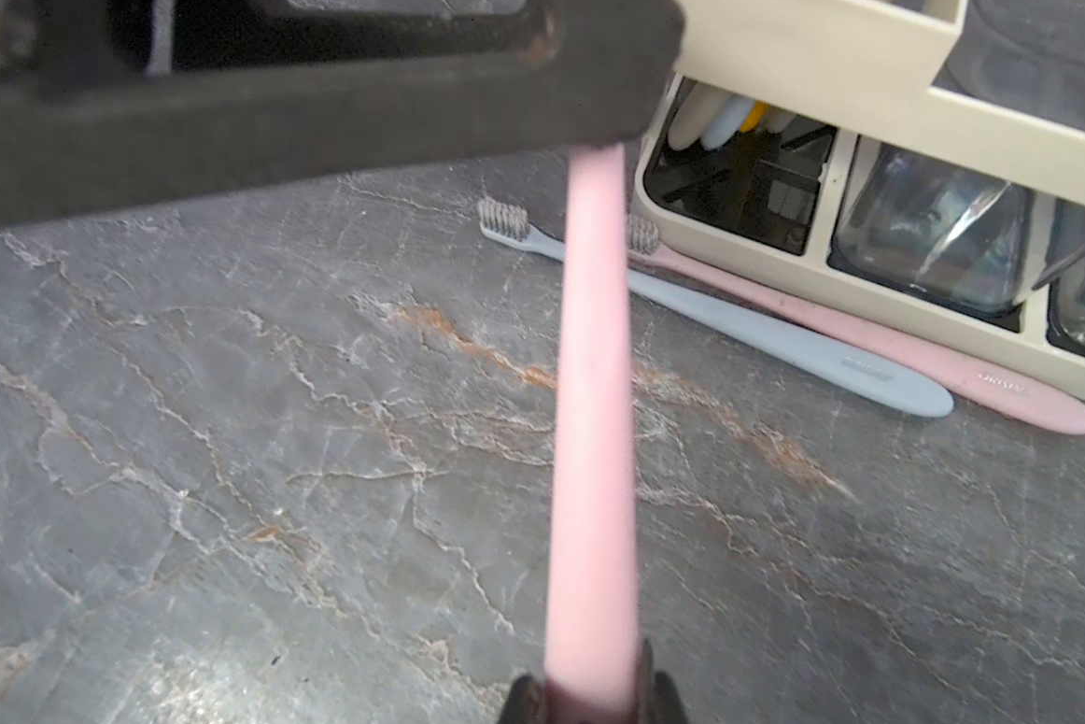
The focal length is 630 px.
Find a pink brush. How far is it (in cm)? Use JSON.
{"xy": [591, 600], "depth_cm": 8.4}
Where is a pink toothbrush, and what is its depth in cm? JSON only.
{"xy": [1015, 393], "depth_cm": 22.1}
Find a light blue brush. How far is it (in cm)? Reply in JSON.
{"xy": [866, 374], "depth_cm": 22.3}
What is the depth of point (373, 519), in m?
0.212
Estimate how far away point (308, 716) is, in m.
0.191
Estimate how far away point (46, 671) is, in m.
0.195
